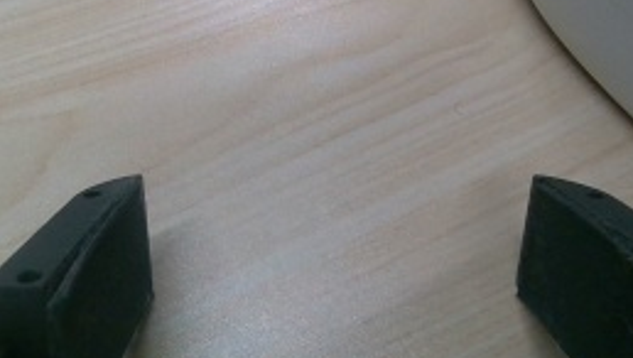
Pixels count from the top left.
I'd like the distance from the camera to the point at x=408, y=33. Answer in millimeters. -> 168 millimeters
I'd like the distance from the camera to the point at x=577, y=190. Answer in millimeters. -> 94 millimeters
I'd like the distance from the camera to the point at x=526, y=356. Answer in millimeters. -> 121 millimeters
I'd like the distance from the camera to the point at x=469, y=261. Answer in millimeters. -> 131 millimeters
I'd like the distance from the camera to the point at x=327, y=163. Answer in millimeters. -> 143 millimeters
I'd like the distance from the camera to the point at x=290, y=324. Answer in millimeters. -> 121 millimeters
